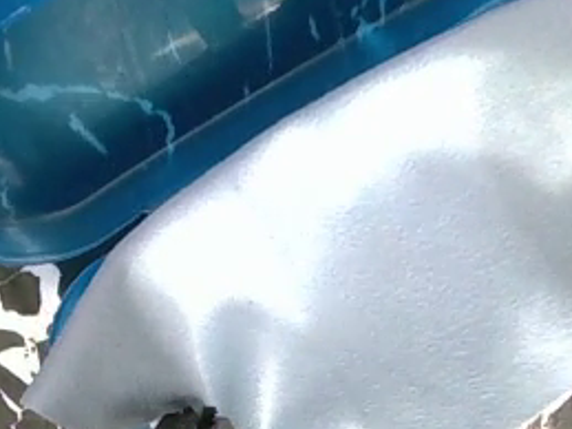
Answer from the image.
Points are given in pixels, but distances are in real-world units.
Please determine how far apart the spot at pixel 522,34 and the spot at pixel 385,186 are. -> 3.3 cm
Please determine how far apart the spot at pixel 208,142 and the spot at pixel 188,69 are. -> 1.5 cm
Please determine how far apart the spot at pixel 213,330 and the spot at pixel 54,202 are. -> 5.5 cm
depth from camera for the spot at pixel 385,186 -> 15.3 cm
the spot at pixel 208,142 further from lens than the spot at pixel 522,34
(yes/no) -> yes
